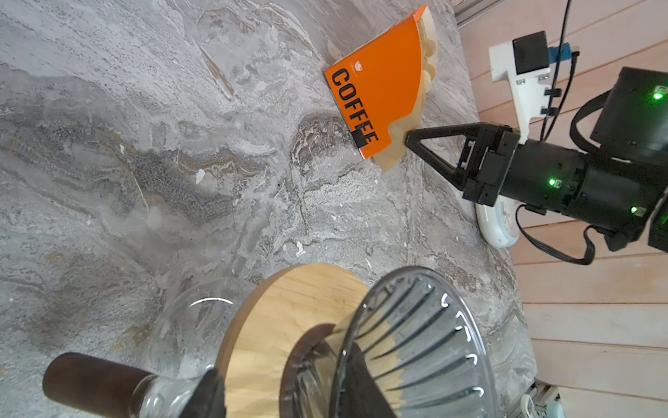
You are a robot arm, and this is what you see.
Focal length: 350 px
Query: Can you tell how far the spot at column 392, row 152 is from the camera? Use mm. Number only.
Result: 424
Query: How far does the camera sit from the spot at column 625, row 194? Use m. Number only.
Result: 0.335
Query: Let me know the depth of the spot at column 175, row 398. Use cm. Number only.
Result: 14.5
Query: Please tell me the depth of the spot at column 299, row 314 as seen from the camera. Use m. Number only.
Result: 0.178
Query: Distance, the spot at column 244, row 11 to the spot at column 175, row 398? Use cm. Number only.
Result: 33.2
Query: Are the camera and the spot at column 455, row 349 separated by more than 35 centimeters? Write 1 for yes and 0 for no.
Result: 0
